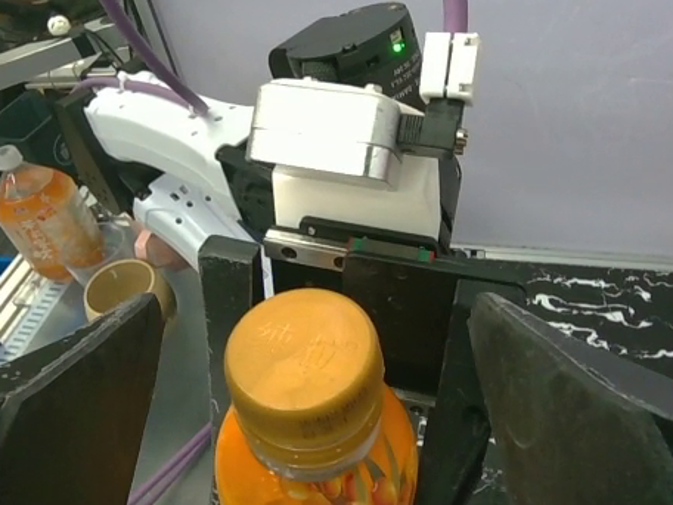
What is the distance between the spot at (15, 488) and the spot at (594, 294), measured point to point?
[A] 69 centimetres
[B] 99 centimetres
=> A
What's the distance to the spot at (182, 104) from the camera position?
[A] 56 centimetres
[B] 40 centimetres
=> B
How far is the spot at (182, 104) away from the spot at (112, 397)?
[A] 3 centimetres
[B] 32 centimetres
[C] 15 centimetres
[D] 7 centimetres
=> B
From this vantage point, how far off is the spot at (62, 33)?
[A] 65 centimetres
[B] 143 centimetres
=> A
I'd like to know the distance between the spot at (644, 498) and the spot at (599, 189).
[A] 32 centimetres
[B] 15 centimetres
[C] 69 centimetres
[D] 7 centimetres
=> C
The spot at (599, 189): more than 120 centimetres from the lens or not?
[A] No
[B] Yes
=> A
